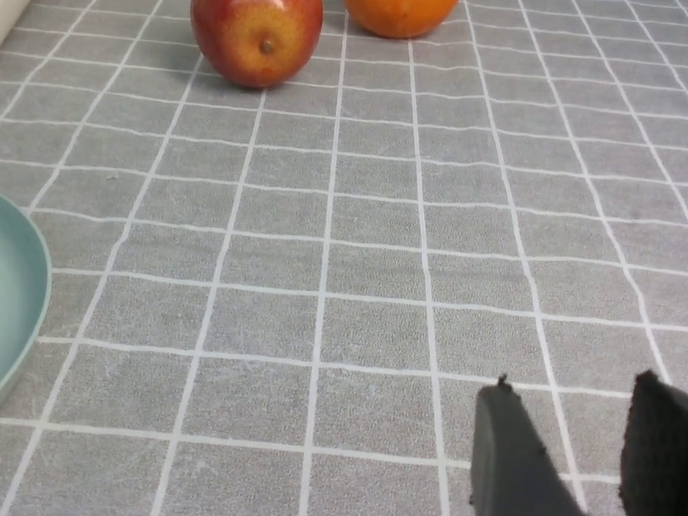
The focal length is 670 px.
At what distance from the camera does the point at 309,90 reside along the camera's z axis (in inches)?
17.38

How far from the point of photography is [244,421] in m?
0.248

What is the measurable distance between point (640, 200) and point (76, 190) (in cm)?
30.3

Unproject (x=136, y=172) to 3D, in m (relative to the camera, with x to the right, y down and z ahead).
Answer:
(-0.112, -0.046, 0.358)

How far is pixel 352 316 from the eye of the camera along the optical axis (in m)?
0.294

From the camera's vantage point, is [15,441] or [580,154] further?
[580,154]

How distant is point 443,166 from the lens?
0.388 metres

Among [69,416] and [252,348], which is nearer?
[69,416]

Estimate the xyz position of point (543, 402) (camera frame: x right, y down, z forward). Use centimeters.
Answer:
(7.9, 5.7, 26.9)

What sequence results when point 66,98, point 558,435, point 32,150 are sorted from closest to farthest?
point 558,435, point 32,150, point 66,98

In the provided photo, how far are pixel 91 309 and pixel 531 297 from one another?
0.196m

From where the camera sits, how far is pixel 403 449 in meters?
0.246

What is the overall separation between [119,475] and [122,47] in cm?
33.1

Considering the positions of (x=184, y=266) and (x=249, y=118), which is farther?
(x=249, y=118)

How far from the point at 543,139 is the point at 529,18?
0.608 feet

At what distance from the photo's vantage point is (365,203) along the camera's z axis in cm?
35.6

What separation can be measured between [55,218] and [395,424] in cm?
19.4

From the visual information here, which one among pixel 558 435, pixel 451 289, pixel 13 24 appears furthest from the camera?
pixel 13 24

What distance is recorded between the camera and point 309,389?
10.34 inches

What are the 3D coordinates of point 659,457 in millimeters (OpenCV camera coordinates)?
(46, 29, 99)

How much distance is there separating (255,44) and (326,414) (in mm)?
239

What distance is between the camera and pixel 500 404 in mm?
103

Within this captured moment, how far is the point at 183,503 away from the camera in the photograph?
0.223 metres
